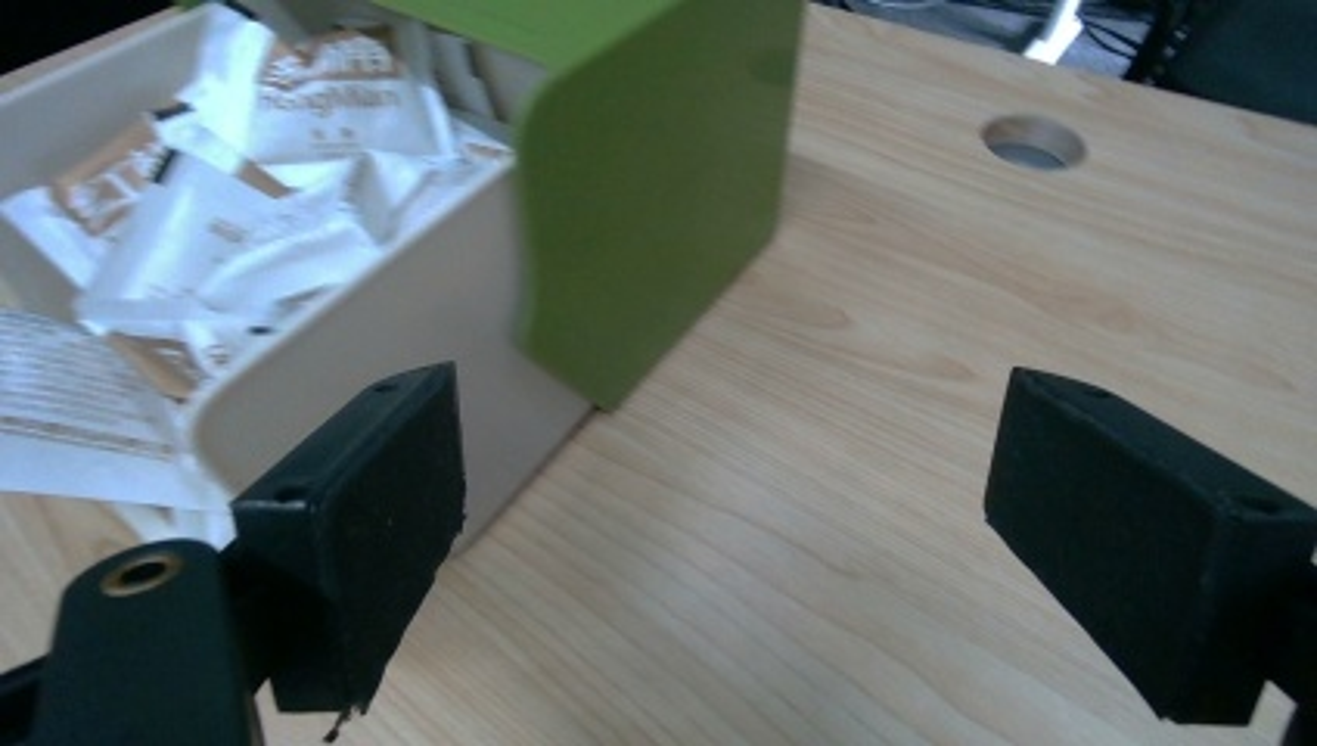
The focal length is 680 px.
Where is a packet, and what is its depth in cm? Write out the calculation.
Position in the image: (349, 101)
Edges: (258, 93), (435, 89)
Apparent span = √((435 - 258)² + (93 - 89)²) = 177 px
Actual span ≈ 4.9 cm
Depth = focal length × actual span / apparent span = 680 × 4.9 / 177 = 18.8 cm
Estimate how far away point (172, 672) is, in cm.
4.9
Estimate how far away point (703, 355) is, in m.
0.261
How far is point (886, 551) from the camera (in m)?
0.209
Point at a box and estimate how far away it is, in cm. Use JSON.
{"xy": [545, 284], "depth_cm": 17.5}
